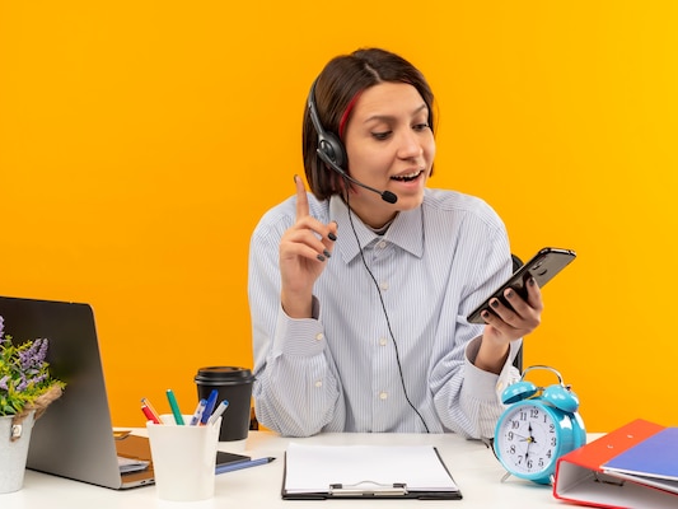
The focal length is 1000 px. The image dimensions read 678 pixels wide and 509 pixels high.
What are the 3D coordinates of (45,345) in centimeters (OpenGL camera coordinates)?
(-45, -14, -153)

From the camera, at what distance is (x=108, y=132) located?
134 inches

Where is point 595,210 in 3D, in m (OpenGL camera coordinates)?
(0.88, 0.15, -3.43)

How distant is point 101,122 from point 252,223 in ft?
2.03

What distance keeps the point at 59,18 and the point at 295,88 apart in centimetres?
84

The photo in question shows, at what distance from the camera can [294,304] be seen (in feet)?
6.71

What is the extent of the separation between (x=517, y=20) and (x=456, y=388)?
1770 mm

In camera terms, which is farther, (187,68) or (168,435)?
(187,68)

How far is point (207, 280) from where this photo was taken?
343 cm

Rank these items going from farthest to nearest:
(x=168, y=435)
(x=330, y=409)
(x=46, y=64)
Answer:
1. (x=46, y=64)
2. (x=330, y=409)
3. (x=168, y=435)

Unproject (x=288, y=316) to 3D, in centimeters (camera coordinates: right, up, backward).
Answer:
(-10, -13, -205)

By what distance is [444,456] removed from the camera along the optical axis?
1.76 m

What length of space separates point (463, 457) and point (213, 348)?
181 cm

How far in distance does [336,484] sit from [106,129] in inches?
86.8

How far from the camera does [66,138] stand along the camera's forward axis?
3411 mm

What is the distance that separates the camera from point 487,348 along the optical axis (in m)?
1.93

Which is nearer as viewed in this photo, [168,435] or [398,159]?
[168,435]

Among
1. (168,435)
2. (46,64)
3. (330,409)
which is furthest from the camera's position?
(46,64)

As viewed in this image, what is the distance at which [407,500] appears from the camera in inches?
57.3

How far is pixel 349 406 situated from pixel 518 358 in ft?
1.28

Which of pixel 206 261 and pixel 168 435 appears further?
pixel 206 261

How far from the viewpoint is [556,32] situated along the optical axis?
3.41m

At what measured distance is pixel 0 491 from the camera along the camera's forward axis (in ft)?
4.93
